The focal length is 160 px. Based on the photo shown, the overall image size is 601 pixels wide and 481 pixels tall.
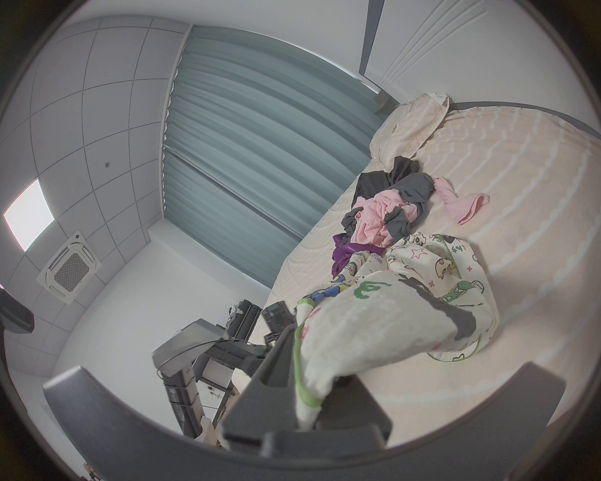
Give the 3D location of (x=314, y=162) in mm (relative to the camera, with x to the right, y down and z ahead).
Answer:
(151, -775, 1520)

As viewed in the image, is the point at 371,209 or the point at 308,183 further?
the point at 308,183

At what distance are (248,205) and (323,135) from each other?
126.2 cm

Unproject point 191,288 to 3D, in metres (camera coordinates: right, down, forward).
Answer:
(-2.066, 0.908, 2.661)

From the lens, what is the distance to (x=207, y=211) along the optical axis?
232.5cm

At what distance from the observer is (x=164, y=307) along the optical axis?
2.220m

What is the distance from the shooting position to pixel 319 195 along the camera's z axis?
1716 mm

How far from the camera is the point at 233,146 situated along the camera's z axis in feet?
5.248

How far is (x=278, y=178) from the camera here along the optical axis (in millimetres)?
1720

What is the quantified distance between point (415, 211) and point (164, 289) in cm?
359.5

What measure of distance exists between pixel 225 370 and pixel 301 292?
2351 millimetres

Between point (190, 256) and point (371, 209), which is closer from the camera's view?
point (371, 209)

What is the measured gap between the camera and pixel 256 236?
2334 mm

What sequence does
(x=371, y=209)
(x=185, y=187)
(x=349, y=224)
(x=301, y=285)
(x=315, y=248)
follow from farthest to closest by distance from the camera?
(x=185, y=187) → (x=315, y=248) → (x=301, y=285) → (x=349, y=224) → (x=371, y=209)

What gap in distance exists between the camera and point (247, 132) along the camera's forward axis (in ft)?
4.842

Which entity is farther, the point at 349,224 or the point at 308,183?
the point at 308,183

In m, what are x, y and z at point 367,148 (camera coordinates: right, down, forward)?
(0.630, -0.853, 1.310)

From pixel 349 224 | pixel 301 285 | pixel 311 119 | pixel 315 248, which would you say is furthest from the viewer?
pixel 311 119

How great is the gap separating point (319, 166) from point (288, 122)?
52.9 centimetres

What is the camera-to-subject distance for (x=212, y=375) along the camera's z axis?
5.991 ft

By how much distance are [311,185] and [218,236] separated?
1.876 meters

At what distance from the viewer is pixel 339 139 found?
1.323 meters

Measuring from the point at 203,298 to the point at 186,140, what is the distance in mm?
2648
